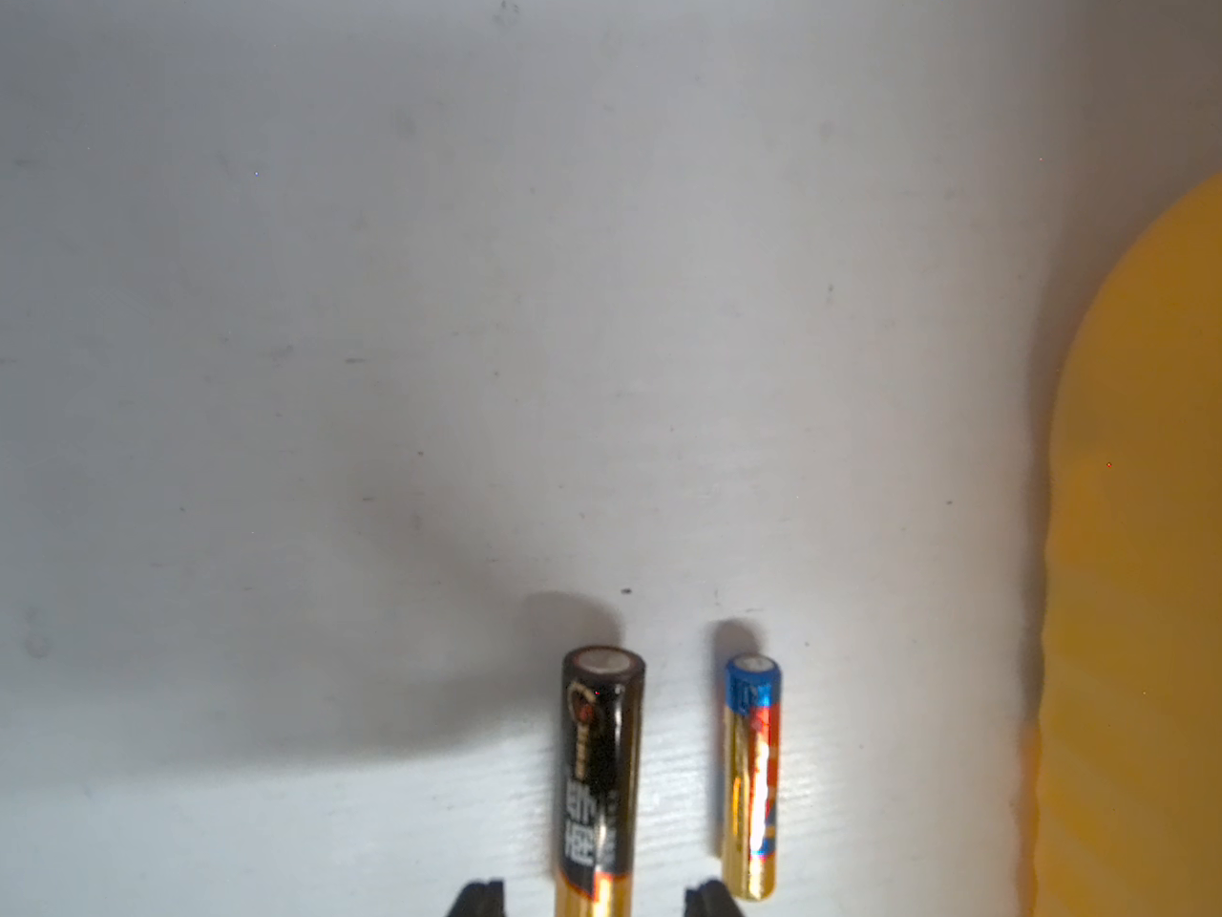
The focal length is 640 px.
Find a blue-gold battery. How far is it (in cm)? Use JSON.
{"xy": [750, 708], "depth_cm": 11.1}
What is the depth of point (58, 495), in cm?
9.7
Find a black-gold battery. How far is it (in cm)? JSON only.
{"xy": [603, 671], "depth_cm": 10.3}
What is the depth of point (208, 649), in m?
0.105
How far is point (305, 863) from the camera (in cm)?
11.5
